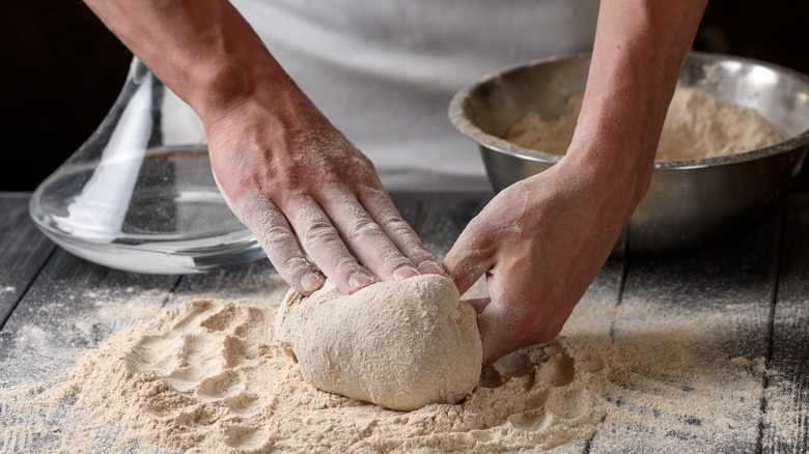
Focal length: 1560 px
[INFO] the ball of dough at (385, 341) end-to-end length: 0.125 metres
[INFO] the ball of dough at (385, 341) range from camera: 0.939 metres
